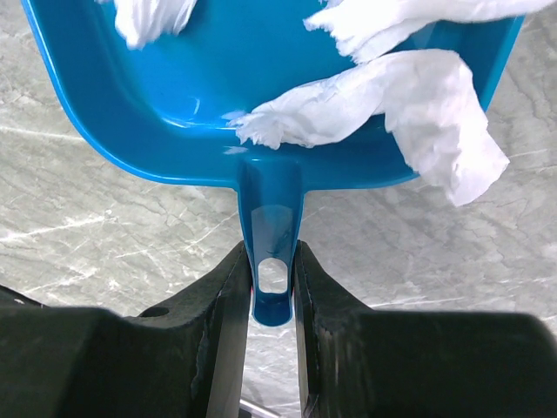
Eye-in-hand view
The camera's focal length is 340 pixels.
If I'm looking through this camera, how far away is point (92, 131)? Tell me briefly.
The camera is 9.7cm from point (92, 131).
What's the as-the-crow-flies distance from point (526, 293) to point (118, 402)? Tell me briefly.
Around 21.8cm, point to point.
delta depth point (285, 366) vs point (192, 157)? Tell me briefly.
My estimate is 13.5cm.
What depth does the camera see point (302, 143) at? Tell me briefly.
Somewhere near 10.6cm.
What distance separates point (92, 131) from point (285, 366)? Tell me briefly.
About 20.9cm apart.
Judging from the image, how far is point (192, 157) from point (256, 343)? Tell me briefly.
Roughly 15.5cm in a straight line.
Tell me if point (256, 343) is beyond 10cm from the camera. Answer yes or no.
yes
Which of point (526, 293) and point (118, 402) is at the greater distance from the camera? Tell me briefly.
It's point (526, 293).
